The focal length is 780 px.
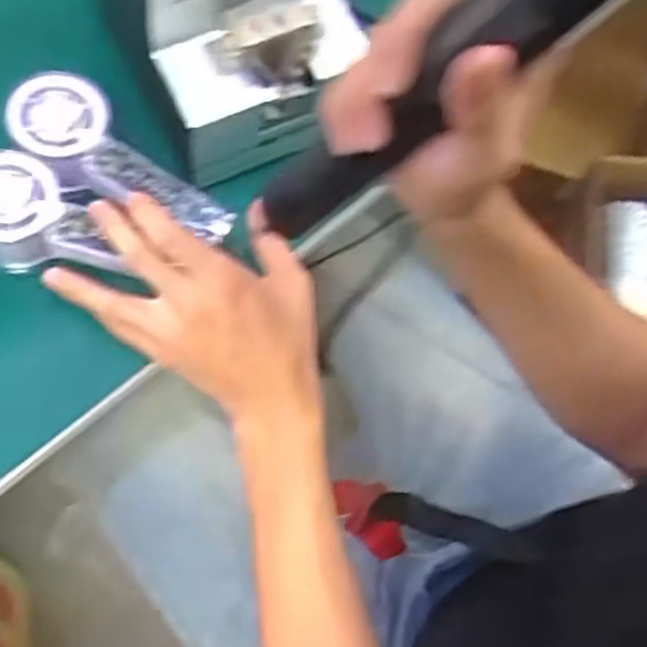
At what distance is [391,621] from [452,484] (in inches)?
4.94

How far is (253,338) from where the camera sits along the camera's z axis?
0.454 metres

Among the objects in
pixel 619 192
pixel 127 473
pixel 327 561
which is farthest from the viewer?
pixel 619 192

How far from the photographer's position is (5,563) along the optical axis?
3.567 ft

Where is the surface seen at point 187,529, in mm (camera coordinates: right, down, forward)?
(-104, 158, 586)

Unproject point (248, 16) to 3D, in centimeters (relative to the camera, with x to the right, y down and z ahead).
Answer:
(-4.4, -17.7, 45.8)

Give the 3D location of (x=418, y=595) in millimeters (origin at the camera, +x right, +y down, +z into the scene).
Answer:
(67, 195, 558)

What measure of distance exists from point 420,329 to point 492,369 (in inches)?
2.93

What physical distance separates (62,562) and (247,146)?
83.2cm

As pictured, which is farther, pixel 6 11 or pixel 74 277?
pixel 6 11

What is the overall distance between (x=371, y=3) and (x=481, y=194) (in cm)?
33.2

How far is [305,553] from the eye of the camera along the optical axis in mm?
432

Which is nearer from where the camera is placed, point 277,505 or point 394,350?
point 277,505

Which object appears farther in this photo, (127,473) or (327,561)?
(127,473)

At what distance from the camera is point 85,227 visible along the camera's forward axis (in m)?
0.464

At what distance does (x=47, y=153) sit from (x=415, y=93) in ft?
0.806

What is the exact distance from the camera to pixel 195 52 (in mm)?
462

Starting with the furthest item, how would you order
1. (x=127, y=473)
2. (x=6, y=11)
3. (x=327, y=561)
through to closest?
1. (x=127, y=473)
2. (x=6, y=11)
3. (x=327, y=561)

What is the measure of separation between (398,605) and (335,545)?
0.155m

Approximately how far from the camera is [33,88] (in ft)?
1.532

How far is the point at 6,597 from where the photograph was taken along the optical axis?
1.082m

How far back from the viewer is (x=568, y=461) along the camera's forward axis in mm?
612

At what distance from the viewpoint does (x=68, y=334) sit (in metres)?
0.497
